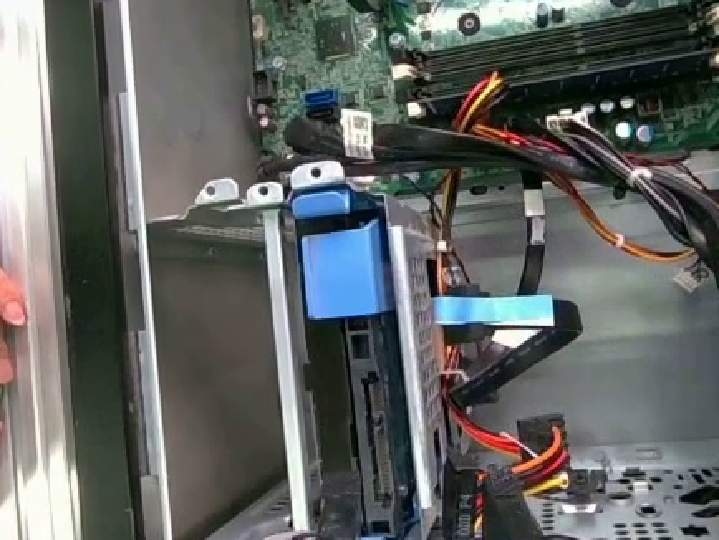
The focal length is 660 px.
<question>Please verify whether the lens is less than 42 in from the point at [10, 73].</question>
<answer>yes</answer>
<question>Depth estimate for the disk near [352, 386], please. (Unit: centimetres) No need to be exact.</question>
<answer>21 cm</answer>
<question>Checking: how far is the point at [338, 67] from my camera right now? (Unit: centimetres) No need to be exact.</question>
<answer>35 cm</answer>
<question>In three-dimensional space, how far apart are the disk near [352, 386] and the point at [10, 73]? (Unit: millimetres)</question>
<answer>355 mm</answer>
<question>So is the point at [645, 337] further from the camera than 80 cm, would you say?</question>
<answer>no</answer>
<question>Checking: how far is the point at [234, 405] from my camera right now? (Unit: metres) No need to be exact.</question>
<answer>0.30 m</answer>
